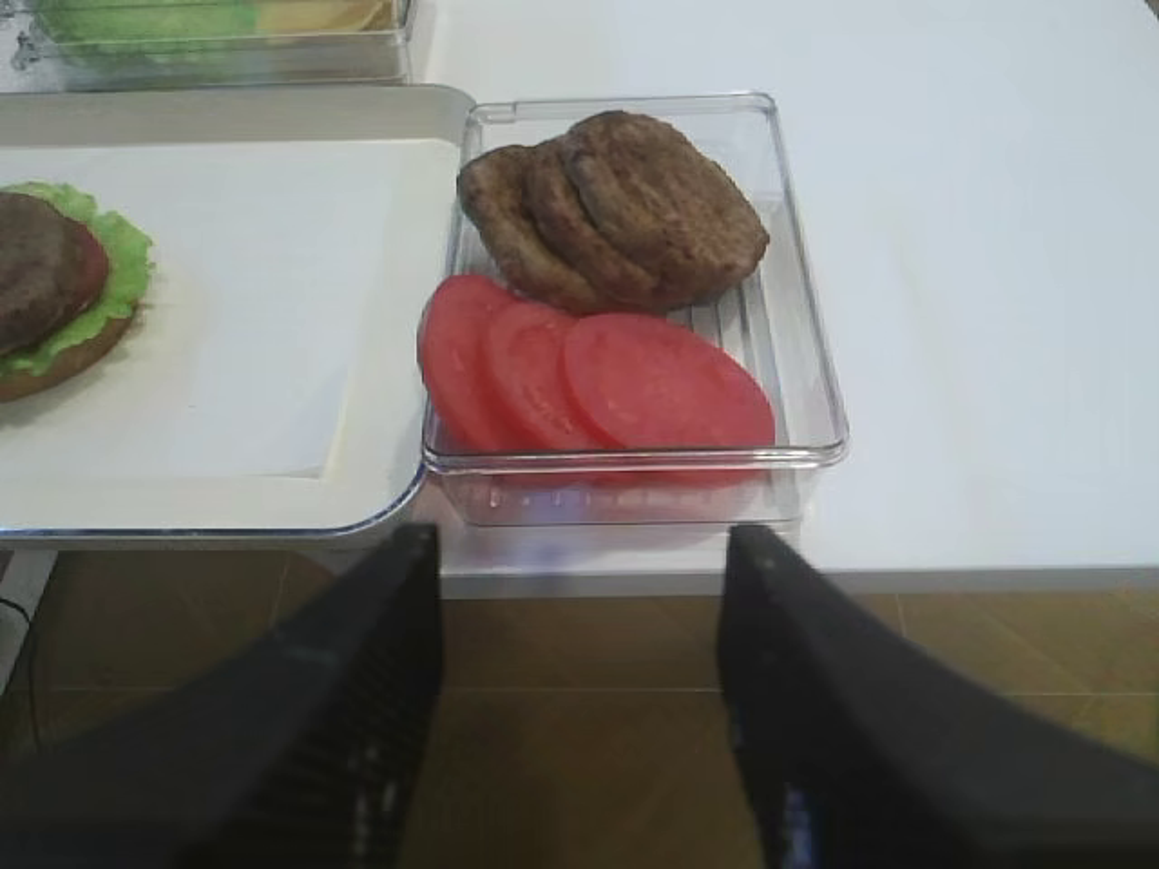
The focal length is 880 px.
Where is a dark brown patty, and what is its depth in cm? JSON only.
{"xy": [670, 209], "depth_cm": 34.5}
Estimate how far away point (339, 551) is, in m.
0.296
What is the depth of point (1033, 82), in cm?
46.7
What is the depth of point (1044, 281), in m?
0.378
